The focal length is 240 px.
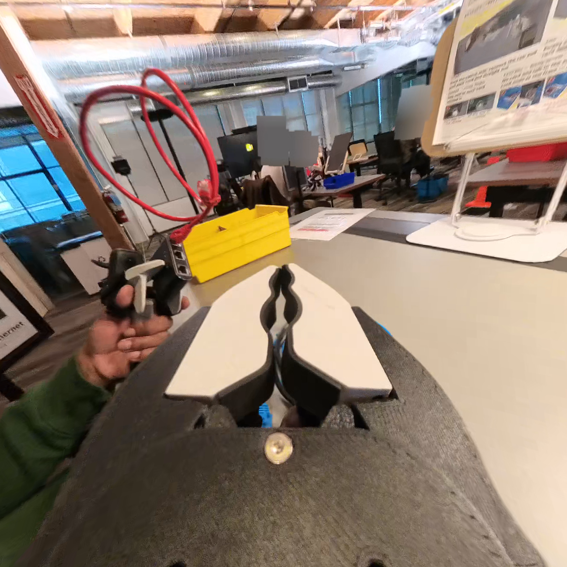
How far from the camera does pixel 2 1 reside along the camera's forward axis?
2.40 meters

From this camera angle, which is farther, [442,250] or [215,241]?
[215,241]

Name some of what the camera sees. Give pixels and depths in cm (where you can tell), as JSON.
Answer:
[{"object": "blue ethernet cord", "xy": [266, 412]}, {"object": "green sleeve", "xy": [40, 429], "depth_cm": 29.0}, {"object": "yellow plastic bin", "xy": [243, 235], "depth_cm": 57.9}]

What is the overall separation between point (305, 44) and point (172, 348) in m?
6.51

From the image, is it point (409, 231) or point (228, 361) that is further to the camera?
point (409, 231)

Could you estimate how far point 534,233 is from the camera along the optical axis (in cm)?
40.5

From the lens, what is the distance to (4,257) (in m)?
3.14

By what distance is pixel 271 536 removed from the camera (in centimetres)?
3.9

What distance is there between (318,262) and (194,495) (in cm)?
49.9

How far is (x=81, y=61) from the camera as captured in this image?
3.26 metres

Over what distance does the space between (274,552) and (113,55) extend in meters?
5.24

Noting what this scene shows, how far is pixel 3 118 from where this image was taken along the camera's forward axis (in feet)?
10.36

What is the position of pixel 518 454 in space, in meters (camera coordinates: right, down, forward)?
(0.166, 0.120, 0.168)

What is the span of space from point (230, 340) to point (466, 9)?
0.69m

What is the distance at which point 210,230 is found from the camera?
2.400 ft

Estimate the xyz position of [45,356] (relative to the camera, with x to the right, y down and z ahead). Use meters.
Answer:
(-2.262, 0.691, 2.259)

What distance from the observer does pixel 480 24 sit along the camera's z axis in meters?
0.40

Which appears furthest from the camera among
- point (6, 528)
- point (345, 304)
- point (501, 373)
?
point (6, 528)
